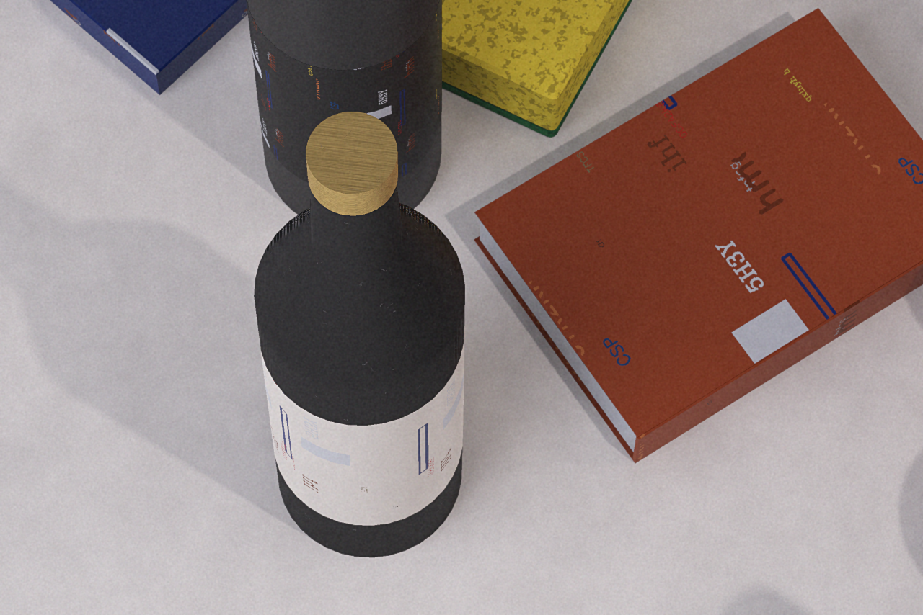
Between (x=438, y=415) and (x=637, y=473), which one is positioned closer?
(x=438, y=415)

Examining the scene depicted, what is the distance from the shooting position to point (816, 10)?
4.626 ft

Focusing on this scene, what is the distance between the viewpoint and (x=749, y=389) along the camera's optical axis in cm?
136.8

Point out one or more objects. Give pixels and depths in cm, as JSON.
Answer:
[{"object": "book", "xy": [718, 233], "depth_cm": 136.9}]

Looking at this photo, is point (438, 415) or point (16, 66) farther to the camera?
point (16, 66)

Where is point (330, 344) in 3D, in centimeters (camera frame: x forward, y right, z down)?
(115.8, -4.6, 1.3)

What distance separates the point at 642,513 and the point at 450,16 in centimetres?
22.6

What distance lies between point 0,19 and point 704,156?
0.314 meters

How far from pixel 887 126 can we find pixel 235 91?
28.0cm

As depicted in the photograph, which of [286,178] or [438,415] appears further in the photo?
[286,178]

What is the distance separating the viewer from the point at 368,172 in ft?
3.536

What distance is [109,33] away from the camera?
1413mm

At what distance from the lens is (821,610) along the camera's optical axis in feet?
4.380

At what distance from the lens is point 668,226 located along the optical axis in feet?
4.494

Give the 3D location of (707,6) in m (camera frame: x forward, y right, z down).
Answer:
(1.443, 0.108, -0.132)

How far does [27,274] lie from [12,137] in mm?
65

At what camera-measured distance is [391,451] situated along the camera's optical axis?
1234mm

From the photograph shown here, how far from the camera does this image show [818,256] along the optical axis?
1.365 meters
